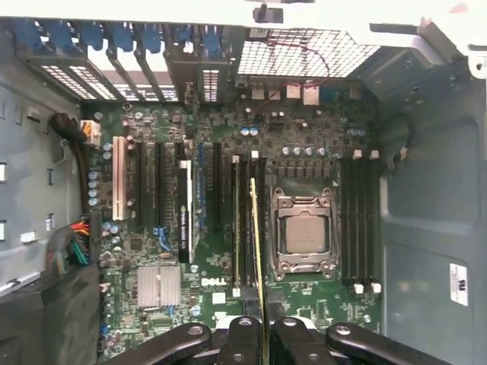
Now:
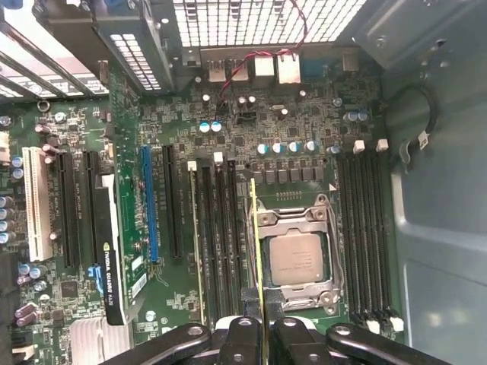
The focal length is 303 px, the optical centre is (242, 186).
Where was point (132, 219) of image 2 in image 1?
[196, 193]
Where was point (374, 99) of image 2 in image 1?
[371, 120]
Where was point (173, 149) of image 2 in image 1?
[220, 146]
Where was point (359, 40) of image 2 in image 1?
[362, 79]
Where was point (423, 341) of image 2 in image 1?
[395, 302]
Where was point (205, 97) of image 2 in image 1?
[247, 110]
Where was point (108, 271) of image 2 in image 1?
[183, 225]
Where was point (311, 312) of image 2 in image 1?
[313, 276]
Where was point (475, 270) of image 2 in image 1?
[430, 244]
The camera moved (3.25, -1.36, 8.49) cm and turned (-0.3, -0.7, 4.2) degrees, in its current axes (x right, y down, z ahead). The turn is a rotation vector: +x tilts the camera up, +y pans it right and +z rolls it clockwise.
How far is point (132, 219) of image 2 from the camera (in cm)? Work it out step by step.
Same point in image 1: (196, 193)
Lens distortion: small
Corrected for the turn = (196, 193) rotated by (0.3, 0.7, -4.2) degrees = (200, 195)
Disparity in x = 200 − 132 = 68 px
Pixels from centre = 200 − 242 = -42 px
Depth = (focal length × move right − pixels from centre × move ahead) ÷ disparity = (303 × 3.25 − (-42) × 8.49) ÷ 68 = (984.75 − (-356.58)) ÷ 68 = 1341.33 ÷ 68 = 19.7 cm
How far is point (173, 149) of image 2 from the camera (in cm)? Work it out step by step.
Same point in image 1: (220, 146)
Lens distortion: small
Corrected for the turn = (220, 146) rotated by (0.3, 0.7, -4.2) degrees = (221, 146)
Disparity in x = 221 − 173 = 48 px
Pixels from centre = 221 − 242 = -21 px
Depth = (focal length × move right − pixels from centre × move ahead) ÷ disparity = (303 × 3.25 − (-21) × 8.49) ÷ 48 = (984.75 − (-178.29)) ÷ 48 = 1163.04 ÷ 48 = 24.2 cm
